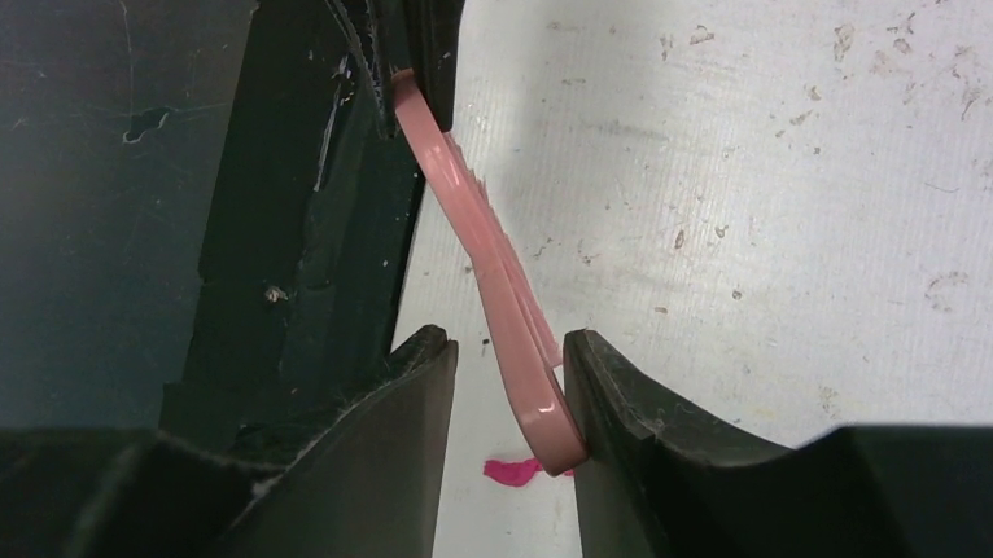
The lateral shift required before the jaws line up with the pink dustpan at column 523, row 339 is 4 mm to the right.
